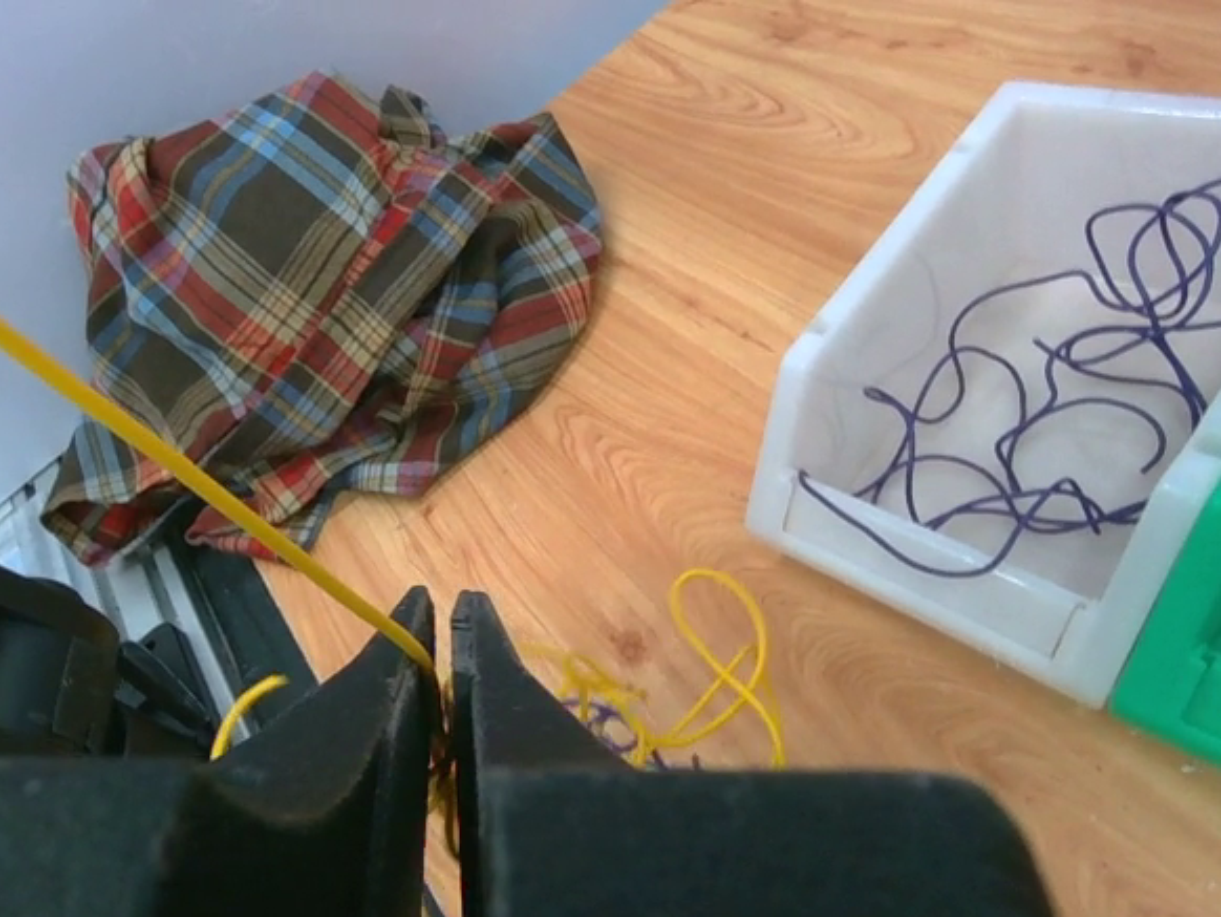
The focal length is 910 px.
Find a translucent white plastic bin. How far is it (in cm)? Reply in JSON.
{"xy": [1066, 152], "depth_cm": 30.6}
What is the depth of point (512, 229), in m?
0.443
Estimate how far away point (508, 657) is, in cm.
11.1
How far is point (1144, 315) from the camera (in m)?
0.287
